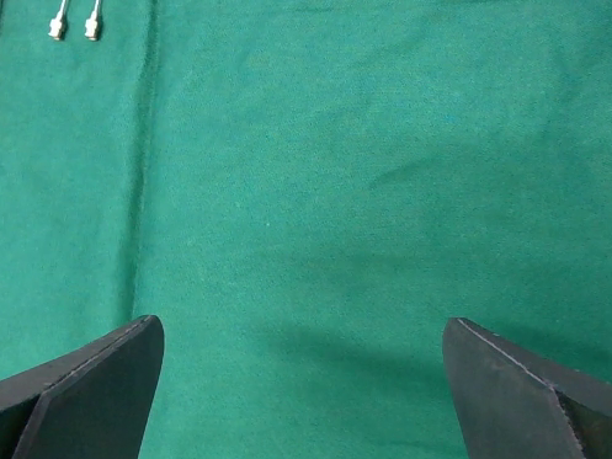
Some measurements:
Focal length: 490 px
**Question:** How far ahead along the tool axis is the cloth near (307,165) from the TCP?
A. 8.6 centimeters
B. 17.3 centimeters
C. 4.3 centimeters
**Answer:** A. 8.6 centimeters

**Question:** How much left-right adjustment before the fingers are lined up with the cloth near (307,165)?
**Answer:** 0.5 centimeters to the right.

